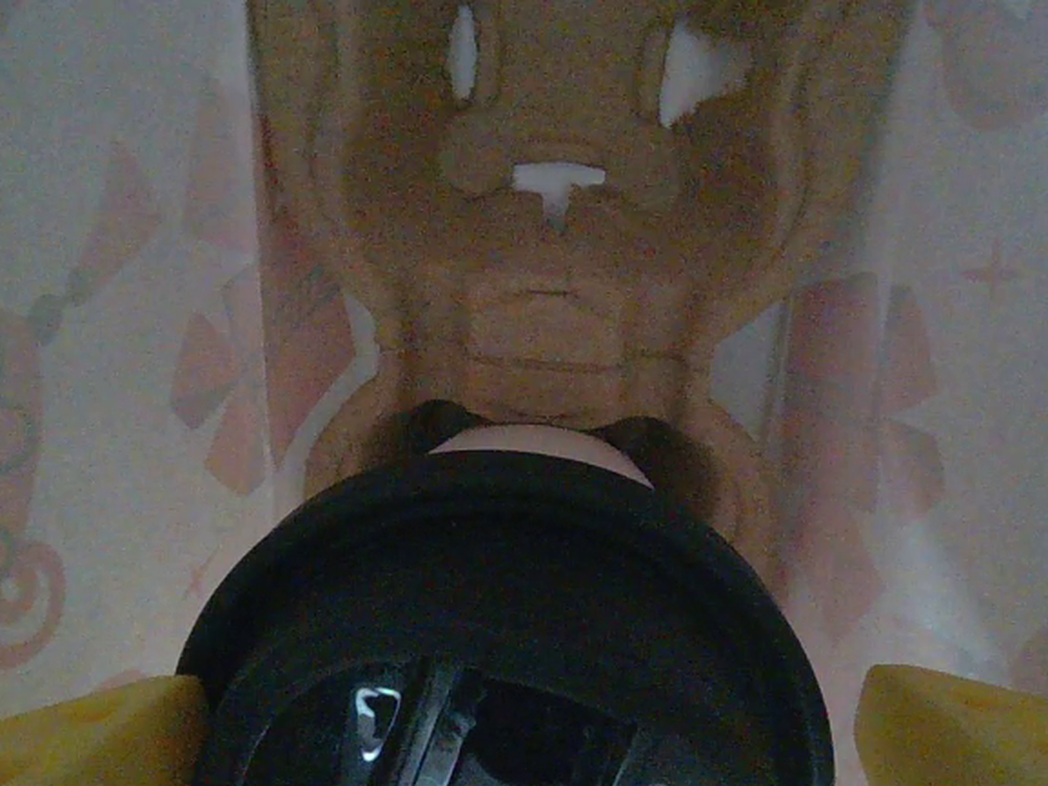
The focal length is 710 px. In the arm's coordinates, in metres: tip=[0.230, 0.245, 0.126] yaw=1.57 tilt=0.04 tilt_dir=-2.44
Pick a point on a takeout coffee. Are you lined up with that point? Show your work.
Takeout coffee: at (507, 672)
Where the gripper would land: (535, 704)
Error right in the image ≈ -0.002 m
Error up in the image ≈ 0.017 m
Image right, in the arm's axes = (cos(yaw), sin(yaw)) = (cos(1.57), sin(1.57)) = (0.001, 1.000)
Image up, in the arm's axes = (-sin(yaw), cos(yaw)) = (-1.000, 0.001)
Move = error right × image right + error up × image up = -0.002 × (0.001, 1.000) + 0.017 × (-1.000, 0.001) = (-0.017, -0.002) m
Goal = tip + move = (0.230, 0.245) + (-0.017, -0.002) = (0.213, 0.243) m
Length of the move = √((-0.017)² + (-0.002)²) = 0.017 m
Lined up (within 0.02 m)? 0.017 < 0.02, so yes
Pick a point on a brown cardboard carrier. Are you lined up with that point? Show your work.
Brown cardboard carrier: at (562, 309)
Where the gripper would land: (535, 704)
Error right in the image ≈ 0.006 m
Error up in the image ≈ 0.036 m
Image right, in the arm's axes = (cos(yaw), sin(yaw)) = (cos(1.57), sin(1.57)) = (0.001, 1.000)
Image up, in the arm's axes = (-sin(yaw), cos(yaw)) = (-1.000, 0.001)
Move = error right × image right + error up × image up = 0.006 × (0.001, 1.000) + 0.036 × (-1.000, 0.001) = (-0.036, 0.006) m
Goal = tip + move = (0.230, 0.245) + (-0.036, 0.006) = (0.194, 0.251) m
Length of the move = √((-0.036)² + 0.006²) = 0.036 m
Lined up (within 0.02 m)? 0.036 ≥ 0.02, so no
